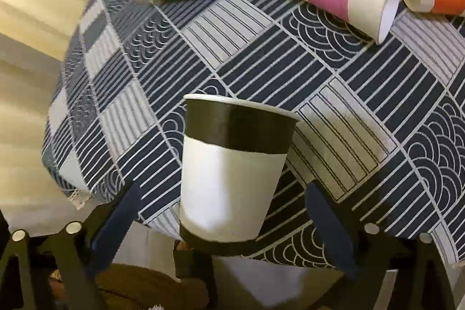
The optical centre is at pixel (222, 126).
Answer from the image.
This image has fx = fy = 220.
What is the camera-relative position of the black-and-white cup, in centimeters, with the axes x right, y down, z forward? (0.7, 2.3, 11.1)
